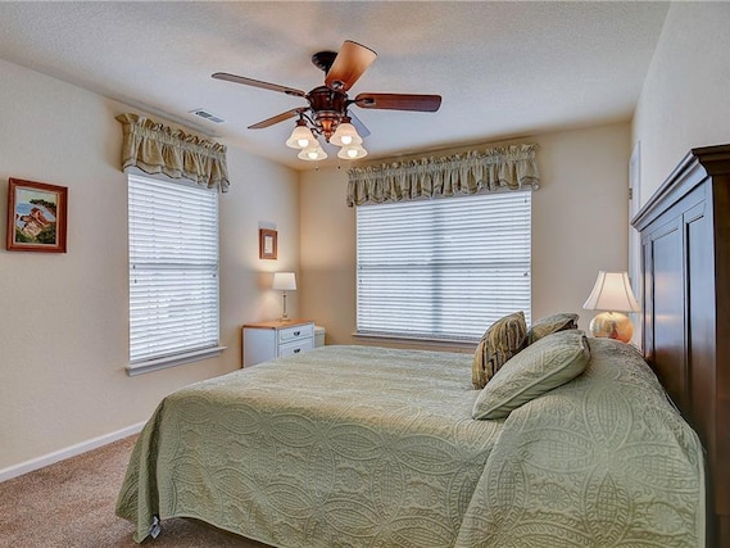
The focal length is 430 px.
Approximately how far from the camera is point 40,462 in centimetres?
279

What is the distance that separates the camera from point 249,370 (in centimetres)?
247

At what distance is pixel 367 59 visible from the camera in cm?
209

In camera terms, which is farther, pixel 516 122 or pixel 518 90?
pixel 516 122

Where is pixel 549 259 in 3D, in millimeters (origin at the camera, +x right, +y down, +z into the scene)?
(1745, -134, 4093)

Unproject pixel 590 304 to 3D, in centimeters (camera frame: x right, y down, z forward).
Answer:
(147, 20, 283)

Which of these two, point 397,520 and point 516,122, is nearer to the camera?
point 397,520

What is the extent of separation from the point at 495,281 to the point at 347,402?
9.47 ft

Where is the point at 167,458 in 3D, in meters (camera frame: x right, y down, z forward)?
(-0.92, 0.86, 2.00)

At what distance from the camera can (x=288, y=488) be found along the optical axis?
1.75 m

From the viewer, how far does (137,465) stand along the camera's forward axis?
6.67 feet

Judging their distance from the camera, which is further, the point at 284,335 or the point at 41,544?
the point at 284,335

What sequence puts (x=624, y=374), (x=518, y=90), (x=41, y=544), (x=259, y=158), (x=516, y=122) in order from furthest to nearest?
(x=259, y=158)
(x=516, y=122)
(x=518, y=90)
(x=41, y=544)
(x=624, y=374)

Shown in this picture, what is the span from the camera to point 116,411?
10.7ft

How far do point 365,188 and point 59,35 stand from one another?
10.1 feet

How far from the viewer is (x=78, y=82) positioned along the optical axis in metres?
2.96

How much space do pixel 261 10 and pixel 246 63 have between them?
1.91 feet

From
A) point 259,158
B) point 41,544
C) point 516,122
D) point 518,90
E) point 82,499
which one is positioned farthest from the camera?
point 259,158

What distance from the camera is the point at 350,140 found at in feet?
7.97

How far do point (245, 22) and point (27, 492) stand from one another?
2911 mm

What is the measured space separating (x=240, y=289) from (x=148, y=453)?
8.39 ft

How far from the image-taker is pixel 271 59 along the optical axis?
2601 millimetres

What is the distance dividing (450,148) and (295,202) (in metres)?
1.98
